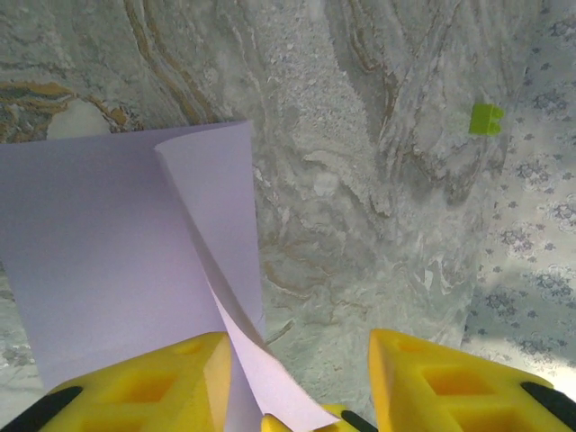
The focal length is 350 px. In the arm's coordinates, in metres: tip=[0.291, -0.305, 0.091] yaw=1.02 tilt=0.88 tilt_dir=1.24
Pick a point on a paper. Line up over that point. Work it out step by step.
Paper: at (108, 243)
Spot straight below the gripper: (157, 273)
Gap right in the picture ≈ -0.016 m
Gap up in the picture ≈ 0.017 m
Picture right, in the arm's axes = (cos(yaw), sin(yaw)) = (cos(1.02), sin(1.02)) = (0.523, 0.852)
Picture up, in the arm's axes = (-sin(yaw), cos(yaw)) = (-0.852, 0.523)
Move = gap right · picture right + gap up · picture up = -0.016 · (0.523, 0.852) + 0.017 · (-0.852, 0.523) = (-0.023, -0.005) m
New position = tip + move = (0.291, -0.305) + (-0.023, -0.005) = (0.268, -0.310) m
Distance to move = √((-0.023)² + (-0.005)²) = 0.024 m
Already lined up (within 0.02 m)? 0.024 ≥ 0.02, so no
